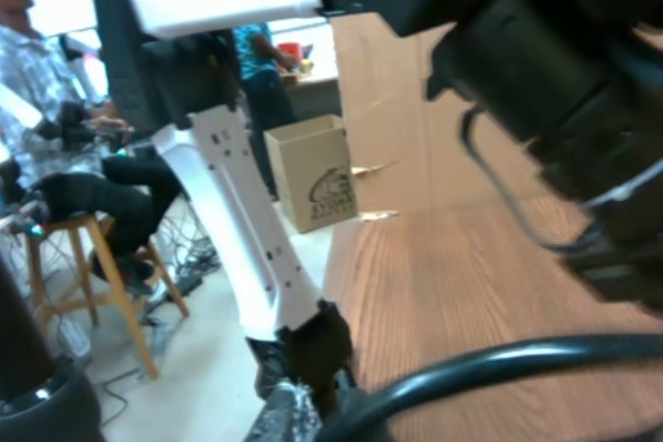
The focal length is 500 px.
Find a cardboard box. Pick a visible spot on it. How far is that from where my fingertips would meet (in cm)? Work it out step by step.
Where the fingertips would meet: at (332, 412), depth ≈ 9.5 cm
Cardboard box: at (312, 171), depth ≈ 311.9 cm
Forward = object depth - fingertip depth = 311.9 - 9.5 = 302.4 cm
Right of the fingertips ≈ -13.2 cm
Down from the fingertips ≈ -39.9 cm
Distance = √(forward² + right² + down²) = √(302.4² + (-13.2)² + (-39.9)²) = 305.3 cm
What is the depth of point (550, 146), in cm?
19.5
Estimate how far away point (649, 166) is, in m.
0.178
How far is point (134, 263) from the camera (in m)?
2.083
